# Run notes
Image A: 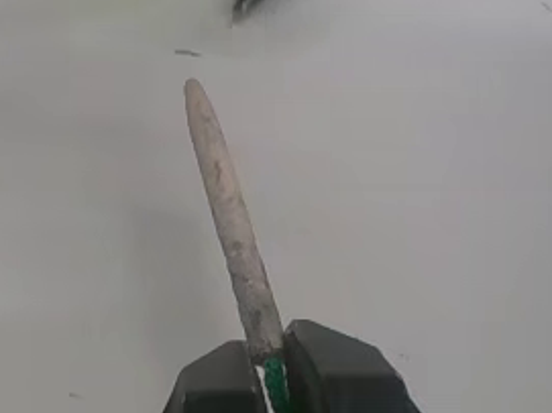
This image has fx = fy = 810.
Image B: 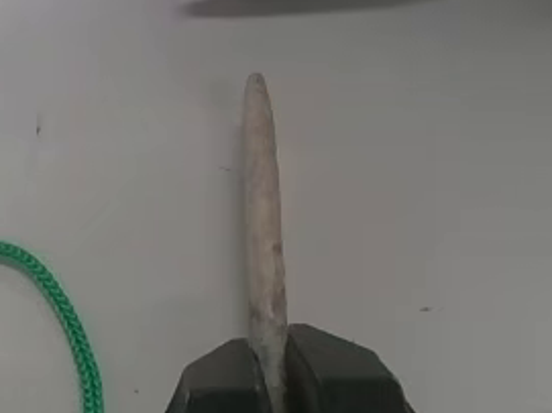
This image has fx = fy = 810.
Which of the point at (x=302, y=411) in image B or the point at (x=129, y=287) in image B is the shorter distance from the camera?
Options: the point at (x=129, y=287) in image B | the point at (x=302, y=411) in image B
the point at (x=302, y=411) in image B
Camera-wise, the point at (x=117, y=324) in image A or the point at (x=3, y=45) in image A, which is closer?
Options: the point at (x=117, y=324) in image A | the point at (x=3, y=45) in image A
the point at (x=117, y=324) in image A
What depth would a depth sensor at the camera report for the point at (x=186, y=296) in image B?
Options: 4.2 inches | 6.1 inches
4.2 inches
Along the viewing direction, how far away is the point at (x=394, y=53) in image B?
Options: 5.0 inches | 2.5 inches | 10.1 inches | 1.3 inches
5.0 inches
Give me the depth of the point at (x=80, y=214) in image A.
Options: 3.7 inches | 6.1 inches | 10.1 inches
6.1 inches
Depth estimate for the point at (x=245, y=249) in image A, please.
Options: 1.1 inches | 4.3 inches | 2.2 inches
4.3 inches
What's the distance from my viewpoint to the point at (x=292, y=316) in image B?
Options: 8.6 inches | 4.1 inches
4.1 inches
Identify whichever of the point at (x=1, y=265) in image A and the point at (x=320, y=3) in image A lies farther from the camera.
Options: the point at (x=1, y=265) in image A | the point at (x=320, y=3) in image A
the point at (x=320, y=3) in image A
